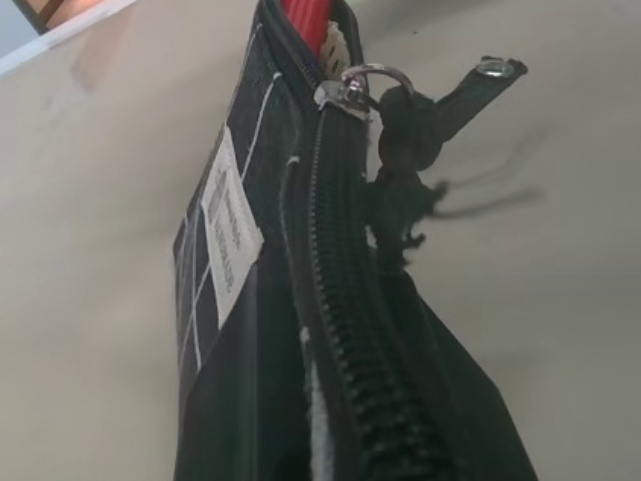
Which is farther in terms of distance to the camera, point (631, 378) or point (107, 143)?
point (107, 143)

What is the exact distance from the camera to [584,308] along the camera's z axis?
16.5 cm

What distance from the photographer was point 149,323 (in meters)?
0.24

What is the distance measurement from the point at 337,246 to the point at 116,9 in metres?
0.69

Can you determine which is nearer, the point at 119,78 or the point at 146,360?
the point at 146,360

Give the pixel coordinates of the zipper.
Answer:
(362,369)

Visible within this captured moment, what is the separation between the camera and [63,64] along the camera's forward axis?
1.965 feet

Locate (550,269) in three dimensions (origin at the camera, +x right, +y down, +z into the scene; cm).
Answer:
(6.5, 0.8, 17.8)

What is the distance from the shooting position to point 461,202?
212 millimetres

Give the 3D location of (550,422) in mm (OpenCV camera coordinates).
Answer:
(54, 43, 148)

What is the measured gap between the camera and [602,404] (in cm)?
14.6

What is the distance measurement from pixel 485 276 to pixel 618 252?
0.118 feet

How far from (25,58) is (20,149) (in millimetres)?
321

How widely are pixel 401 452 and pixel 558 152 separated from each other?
0.17 metres

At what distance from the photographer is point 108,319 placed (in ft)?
0.84

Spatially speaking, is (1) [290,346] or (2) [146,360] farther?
(2) [146,360]

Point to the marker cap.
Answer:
(304, 8)

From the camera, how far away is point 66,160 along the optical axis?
0.41 meters

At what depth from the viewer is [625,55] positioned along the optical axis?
231 mm
